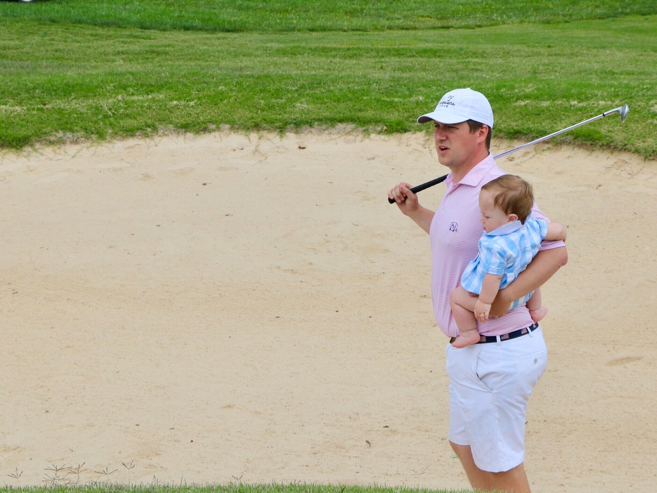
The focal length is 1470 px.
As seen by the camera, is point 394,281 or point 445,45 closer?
point 394,281

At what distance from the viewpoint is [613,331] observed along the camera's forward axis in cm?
1268

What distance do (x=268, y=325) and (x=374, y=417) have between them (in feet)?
7.99

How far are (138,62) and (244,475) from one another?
18.9 m

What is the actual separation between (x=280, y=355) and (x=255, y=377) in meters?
0.58

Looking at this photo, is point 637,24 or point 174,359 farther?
point 637,24

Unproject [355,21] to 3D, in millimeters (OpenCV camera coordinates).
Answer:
(785, -6539, 42776)

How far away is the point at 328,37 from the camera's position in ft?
122

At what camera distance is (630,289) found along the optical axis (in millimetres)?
13699

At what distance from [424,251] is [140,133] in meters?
5.19

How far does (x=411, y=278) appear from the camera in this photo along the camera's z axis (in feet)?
47.1

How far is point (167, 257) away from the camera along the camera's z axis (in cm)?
1509

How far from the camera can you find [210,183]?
691 inches

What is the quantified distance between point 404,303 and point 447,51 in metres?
17.8

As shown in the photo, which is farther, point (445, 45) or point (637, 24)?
point (637, 24)

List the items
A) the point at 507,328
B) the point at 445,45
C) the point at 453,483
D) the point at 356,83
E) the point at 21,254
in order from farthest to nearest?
1. the point at 445,45
2. the point at 356,83
3. the point at 21,254
4. the point at 453,483
5. the point at 507,328

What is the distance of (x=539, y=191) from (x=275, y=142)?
3.80 m

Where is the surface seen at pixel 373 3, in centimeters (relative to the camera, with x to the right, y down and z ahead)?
(144, -776, 4692)

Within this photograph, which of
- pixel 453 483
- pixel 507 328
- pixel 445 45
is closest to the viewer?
pixel 507 328

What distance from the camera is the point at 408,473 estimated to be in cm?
997

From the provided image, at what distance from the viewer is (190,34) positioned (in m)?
37.7

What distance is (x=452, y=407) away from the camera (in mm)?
7645

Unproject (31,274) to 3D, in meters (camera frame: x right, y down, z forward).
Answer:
(-2.92, 0.27, 14.55)
